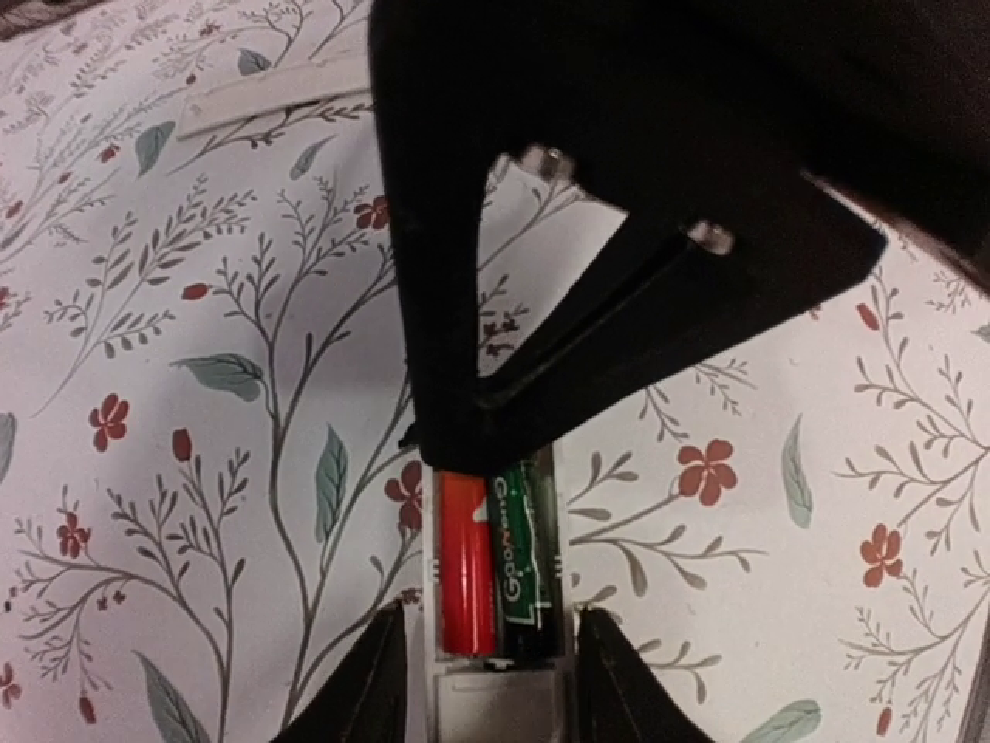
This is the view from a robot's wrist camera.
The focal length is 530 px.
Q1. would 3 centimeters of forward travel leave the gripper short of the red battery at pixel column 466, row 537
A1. No

